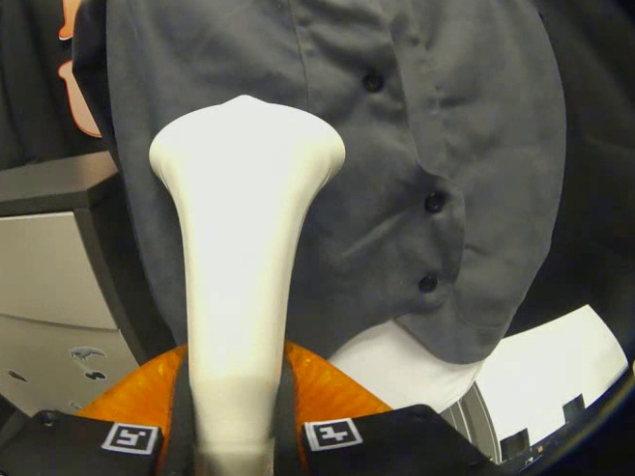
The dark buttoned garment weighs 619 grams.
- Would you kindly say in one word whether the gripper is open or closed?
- Closed
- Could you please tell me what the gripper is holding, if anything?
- A white handheld steamer-like object
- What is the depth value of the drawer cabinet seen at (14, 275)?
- 22.4 cm
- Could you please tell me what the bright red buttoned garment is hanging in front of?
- The buttoned garment is actually dark grey, not bright red, and it hangs in front of a dark background.
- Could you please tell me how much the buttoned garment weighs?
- 619 grams
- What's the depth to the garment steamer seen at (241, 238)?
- 12.2 cm
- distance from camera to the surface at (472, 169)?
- 24.5 cm
